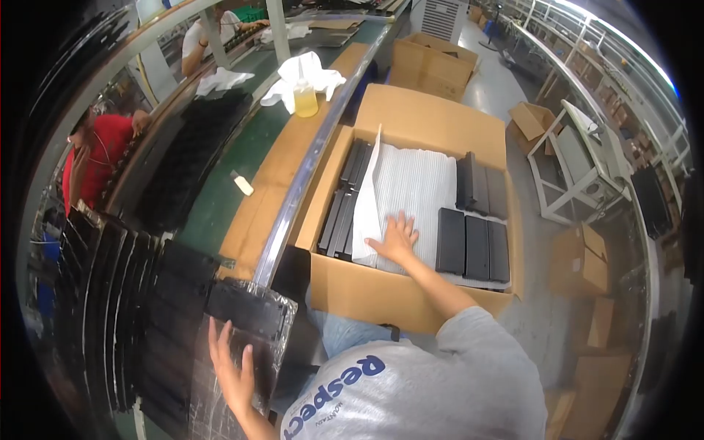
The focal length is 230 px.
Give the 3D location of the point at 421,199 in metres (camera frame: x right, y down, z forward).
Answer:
(0.175, -0.074, 0.591)

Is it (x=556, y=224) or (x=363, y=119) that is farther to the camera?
(x=556, y=224)

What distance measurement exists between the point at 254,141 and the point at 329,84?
28.5 centimetres

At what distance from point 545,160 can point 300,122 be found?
2129 millimetres

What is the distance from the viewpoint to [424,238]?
0.55m

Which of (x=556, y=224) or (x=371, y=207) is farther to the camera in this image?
(x=556, y=224)

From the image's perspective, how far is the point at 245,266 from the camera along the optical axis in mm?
416

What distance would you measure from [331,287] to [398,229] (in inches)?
8.46

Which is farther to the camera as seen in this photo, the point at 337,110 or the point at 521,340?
the point at 521,340

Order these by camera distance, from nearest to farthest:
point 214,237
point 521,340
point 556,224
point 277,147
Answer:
1. point 214,237
2. point 277,147
3. point 521,340
4. point 556,224

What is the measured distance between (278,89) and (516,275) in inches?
34.66

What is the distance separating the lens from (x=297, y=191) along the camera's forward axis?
481 mm

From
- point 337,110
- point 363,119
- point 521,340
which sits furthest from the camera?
point 521,340

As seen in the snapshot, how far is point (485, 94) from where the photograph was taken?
1902 millimetres

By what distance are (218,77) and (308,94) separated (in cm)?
56.7

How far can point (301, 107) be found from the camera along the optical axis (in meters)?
0.55

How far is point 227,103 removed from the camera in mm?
556

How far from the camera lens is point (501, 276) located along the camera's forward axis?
1.638 feet

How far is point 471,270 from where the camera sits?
1.639 feet

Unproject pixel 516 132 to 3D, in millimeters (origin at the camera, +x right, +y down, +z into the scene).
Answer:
(1449, -856, 1533)

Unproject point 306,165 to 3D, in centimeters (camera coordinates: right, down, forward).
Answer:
(-11.7, -14.5, 50.9)

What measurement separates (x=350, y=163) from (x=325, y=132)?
126 millimetres

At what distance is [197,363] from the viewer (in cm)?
31.0
